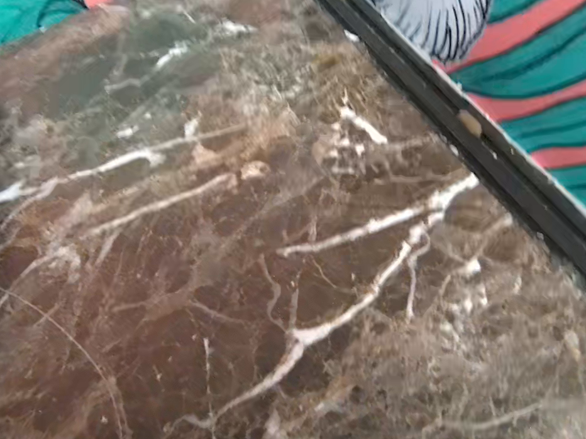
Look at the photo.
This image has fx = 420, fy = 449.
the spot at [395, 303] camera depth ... 202 mm
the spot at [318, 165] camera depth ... 254 mm
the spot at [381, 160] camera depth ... 247 mm
